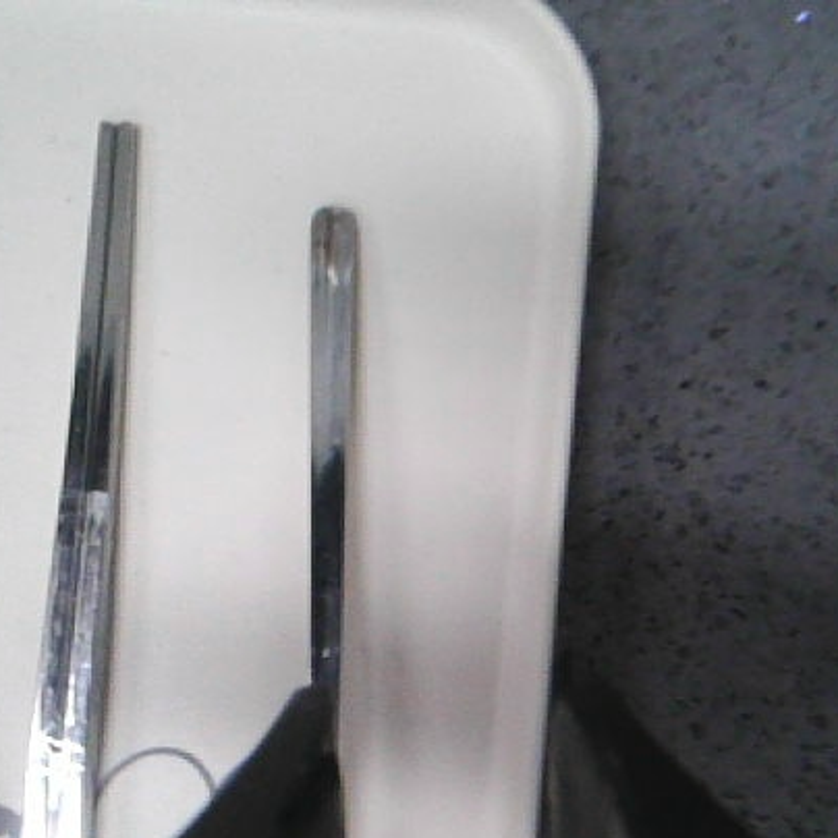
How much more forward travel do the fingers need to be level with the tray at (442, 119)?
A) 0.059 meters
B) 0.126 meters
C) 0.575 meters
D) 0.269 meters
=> B
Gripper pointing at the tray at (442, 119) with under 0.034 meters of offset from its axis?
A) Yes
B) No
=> B
